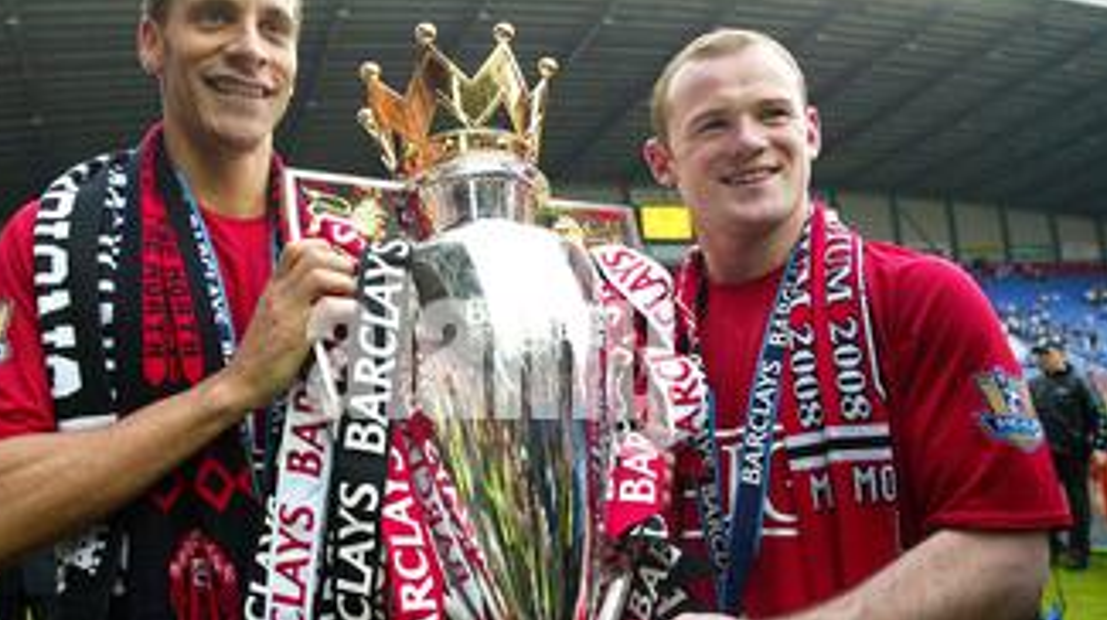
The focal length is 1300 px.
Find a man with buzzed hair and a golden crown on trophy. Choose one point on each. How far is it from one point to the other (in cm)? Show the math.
Man with buzzed hair: pixel (853, 475), depth ≈ 154.7 cm
Golden crown on trophy: pixel (458, 107), depth ≈ 151.1 cm
Difference in the image plane ≈ 63.4 cm
Depth difference = 154.7 - 151.1 = 3.6 cm
Distance = √(difference in the image plane² + depth difference²) = √(63.4² + 3.6²) = 63.5 cm
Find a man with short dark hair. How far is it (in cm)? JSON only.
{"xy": [165, 451], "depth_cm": 127.8}
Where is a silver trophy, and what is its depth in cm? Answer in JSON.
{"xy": [505, 373], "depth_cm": 132.2}
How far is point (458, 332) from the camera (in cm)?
133.1
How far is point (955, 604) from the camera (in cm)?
139.1
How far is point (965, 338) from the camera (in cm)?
153.6
